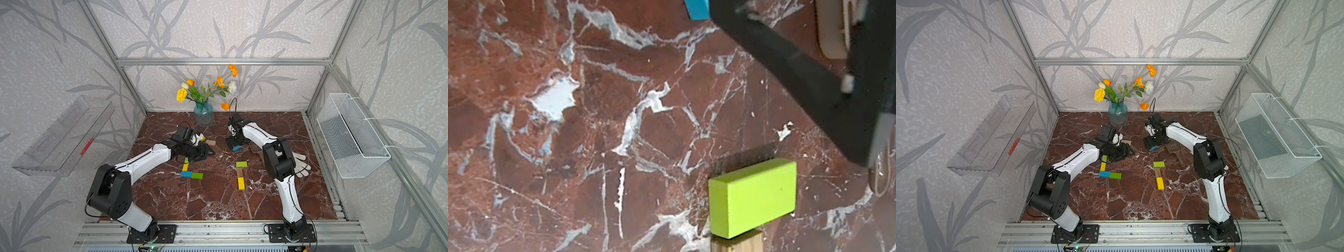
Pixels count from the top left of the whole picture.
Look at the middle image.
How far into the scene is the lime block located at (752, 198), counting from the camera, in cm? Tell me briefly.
The distance from the camera to the lime block located at (752, 198) is 25.2 cm.
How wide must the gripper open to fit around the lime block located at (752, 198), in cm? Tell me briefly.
The physical width of the lime block located at (752, 198) comes out to 3.5 cm.
